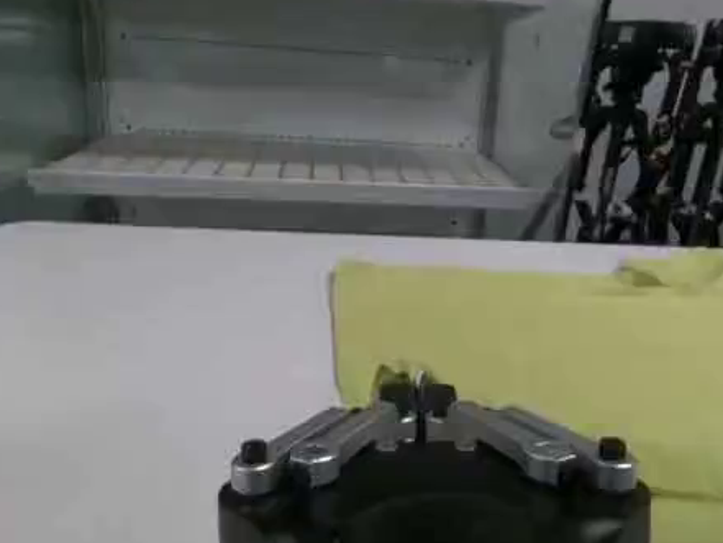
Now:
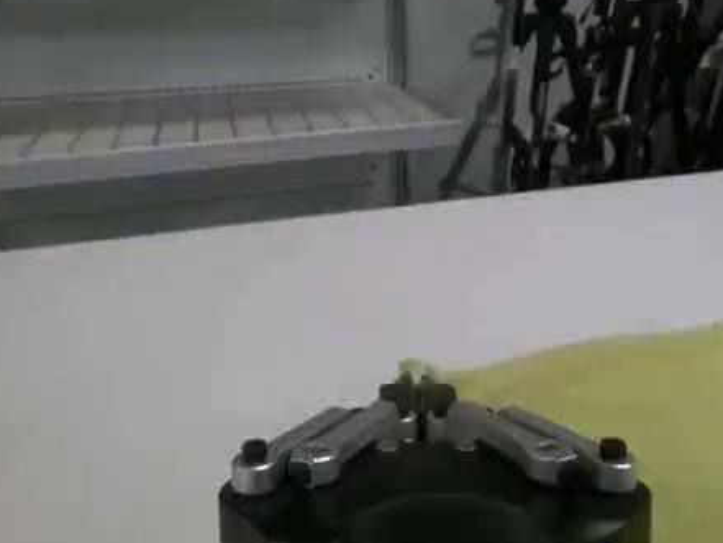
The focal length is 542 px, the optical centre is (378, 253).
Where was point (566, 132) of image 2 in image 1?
[629, 212]
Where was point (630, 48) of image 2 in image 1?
[699, 145]
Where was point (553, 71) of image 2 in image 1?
[621, 157]
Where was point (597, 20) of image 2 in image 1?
[665, 118]
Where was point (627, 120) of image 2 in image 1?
[692, 209]
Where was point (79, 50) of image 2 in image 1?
[231, 99]
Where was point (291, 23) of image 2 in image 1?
[399, 95]
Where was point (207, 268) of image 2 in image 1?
[321, 255]
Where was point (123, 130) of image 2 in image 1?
[256, 164]
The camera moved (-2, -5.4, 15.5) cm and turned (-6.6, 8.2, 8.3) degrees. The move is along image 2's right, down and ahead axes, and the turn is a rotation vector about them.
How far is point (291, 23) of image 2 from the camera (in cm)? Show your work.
Same point in image 1: (399, 95)
Lens distortion: small
With the camera's turn undone = (399, 95) rotated by (6.6, -8.2, -8.3) degrees = (292, 27)
Shift in y = 27 - 23 = 4 px, too small to triangulate
Estimated depth ≈ 105.9 cm
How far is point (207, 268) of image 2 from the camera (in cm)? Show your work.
Same point in image 1: (321, 255)
Lens distortion: small
With the camera's turn undone = (321, 255) rotated by (6.6, -8.2, -8.3) degrees = (237, 206)
Shift in y = 206 - 268 = -62 px
Pixels from centre = 206 - 253 = -47 px
Depth = (focal length * move down - pixels from centre * move ahead) / shift = (542 * (-5.4) - (-47) * 15.5) / (-62) = (-2926.8 - (-728.5)) / (-62) = -2198.3 / (-62) = 35.5 cm
